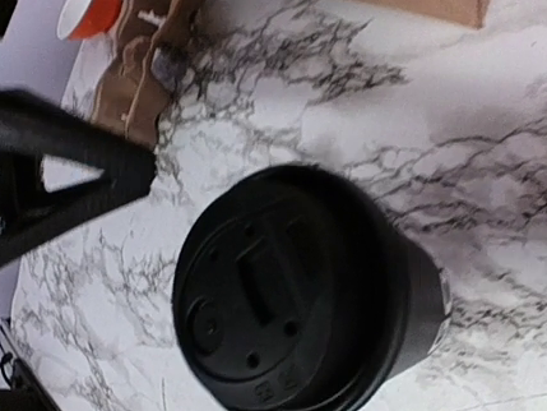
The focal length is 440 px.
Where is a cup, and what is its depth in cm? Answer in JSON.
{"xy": [306, 301], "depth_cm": 12.0}
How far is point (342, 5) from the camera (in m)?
0.283
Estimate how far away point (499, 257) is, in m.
0.194
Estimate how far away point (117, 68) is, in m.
0.404
